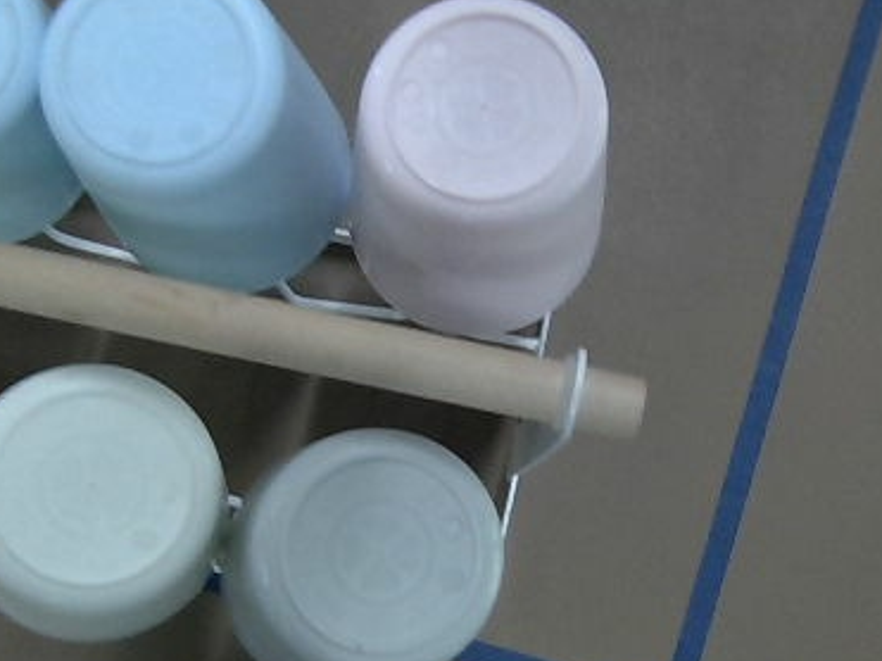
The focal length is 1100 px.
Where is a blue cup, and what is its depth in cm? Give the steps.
Location: (193, 120)
Edges: (91, 192), (298, 53)
Apparent size = √((298 − 91)² + (192 − 53)²) = 249 px
Real size ≈ 5.9 cm
Distance from the camera = focal length × real size ÷ apparent size = 1100 × 5.9 ÷ 249 = 26.1 cm
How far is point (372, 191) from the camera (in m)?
0.258
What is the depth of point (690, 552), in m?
0.400
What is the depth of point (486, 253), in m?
0.265
